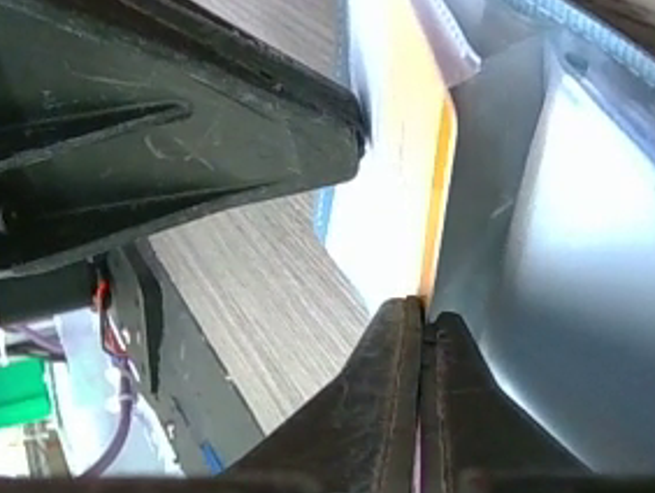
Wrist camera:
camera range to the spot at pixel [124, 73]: 17.5cm
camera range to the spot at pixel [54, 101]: 17.9cm
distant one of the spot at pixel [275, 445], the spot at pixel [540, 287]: The spot at pixel [540, 287]
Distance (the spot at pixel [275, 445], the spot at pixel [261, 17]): 18.3cm
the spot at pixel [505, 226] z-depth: 13.5cm
